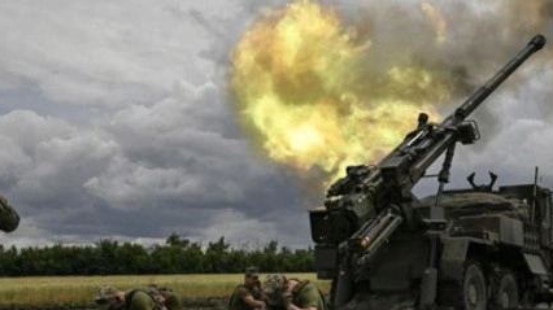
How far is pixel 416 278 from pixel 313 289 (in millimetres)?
4342

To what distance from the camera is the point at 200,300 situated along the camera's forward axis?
33416mm

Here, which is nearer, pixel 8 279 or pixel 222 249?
pixel 8 279

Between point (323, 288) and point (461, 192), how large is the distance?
898 inches

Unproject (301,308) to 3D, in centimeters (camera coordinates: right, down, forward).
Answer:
(31, 189, 1170)

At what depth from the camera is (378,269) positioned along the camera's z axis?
1599 cm

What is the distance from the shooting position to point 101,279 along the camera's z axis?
2113 inches

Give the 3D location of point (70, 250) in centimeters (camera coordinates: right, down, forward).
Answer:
(-1414, 662, 6615)

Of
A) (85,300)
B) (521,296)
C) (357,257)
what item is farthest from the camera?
(85,300)

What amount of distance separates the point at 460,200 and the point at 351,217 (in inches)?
176

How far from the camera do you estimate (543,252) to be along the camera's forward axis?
1968cm

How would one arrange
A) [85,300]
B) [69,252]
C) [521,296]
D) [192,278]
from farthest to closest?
1. [69,252]
2. [192,278]
3. [85,300]
4. [521,296]

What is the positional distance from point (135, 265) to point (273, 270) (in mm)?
9677

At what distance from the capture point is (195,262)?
221ft

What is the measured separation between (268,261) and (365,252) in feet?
176

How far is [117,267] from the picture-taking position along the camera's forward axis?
65989 millimetres

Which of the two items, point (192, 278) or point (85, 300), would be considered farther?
point (192, 278)

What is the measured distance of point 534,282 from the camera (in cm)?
1879

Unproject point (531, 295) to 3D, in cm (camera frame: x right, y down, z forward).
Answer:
(516, 284, 1901)

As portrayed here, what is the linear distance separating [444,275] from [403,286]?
71 cm

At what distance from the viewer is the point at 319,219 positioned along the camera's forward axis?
15.3 metres

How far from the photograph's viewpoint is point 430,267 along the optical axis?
15.6 metres
